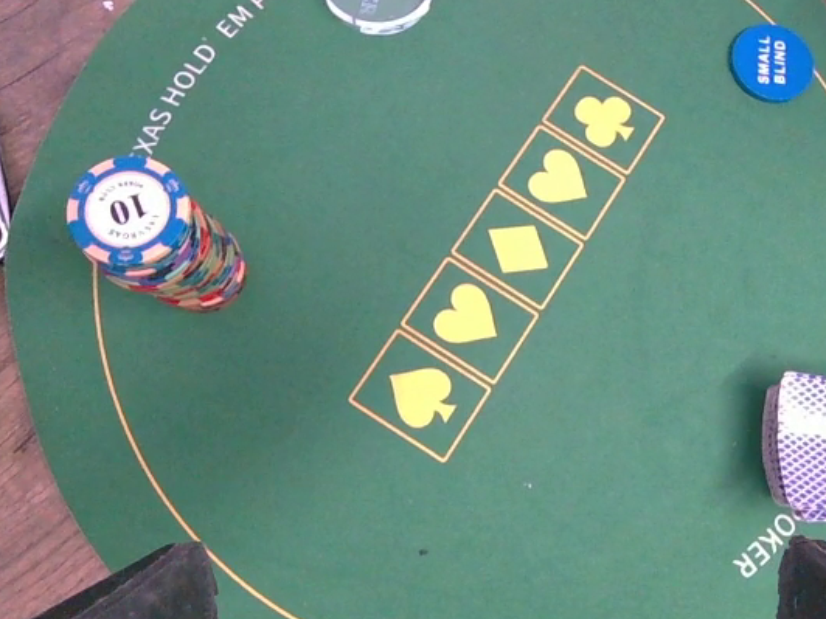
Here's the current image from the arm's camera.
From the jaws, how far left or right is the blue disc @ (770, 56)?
Around 6.3in right.

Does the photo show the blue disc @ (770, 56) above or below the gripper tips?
The blue disc @ (770, 56) appears above the gripper tips in the photo.

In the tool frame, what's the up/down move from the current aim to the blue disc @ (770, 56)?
Roughly 3.2in up.

